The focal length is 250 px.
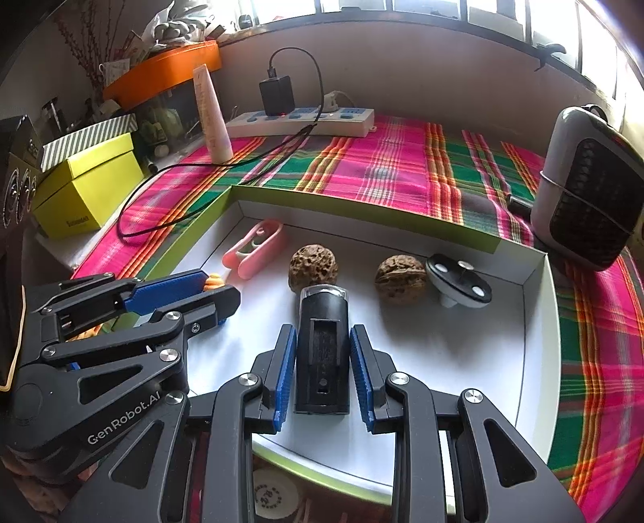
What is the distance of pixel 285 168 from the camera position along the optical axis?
265mm

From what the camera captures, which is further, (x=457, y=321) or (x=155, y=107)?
(x=155, y=107)

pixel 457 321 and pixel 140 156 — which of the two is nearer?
pixel 457 321

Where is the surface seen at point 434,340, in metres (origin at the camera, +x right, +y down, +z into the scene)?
(0.065, 0.040, 0.126)

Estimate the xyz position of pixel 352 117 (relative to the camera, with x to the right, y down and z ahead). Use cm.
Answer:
(4.5, -21.3, 29.9)

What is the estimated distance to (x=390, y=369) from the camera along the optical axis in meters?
0.09

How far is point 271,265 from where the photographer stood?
6.81 inches

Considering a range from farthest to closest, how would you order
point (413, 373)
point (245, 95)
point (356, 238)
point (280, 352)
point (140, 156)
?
point (245, 95), point (140, 156), point (356, 238), point (413, 373), point (280, 352)

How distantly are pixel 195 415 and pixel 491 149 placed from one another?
445mm

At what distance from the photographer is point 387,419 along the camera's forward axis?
0.06 meters

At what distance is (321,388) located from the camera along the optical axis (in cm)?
9.6

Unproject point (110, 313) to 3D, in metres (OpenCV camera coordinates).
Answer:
(-0.118, 0.025, 0.101)

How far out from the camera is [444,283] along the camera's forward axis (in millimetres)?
123

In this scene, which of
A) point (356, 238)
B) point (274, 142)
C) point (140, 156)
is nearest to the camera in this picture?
point (356, 238)

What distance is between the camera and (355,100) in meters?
0.40

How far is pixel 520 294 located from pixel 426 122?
351 mm

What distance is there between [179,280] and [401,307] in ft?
0.44

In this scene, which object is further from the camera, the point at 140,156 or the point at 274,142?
the point at 140,156

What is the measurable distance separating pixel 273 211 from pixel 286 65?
0.42 meters

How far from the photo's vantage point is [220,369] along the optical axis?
12.9 centimetres

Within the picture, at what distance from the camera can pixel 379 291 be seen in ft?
0.45

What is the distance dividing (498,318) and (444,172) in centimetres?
18.0

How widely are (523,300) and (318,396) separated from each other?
0.15 metres
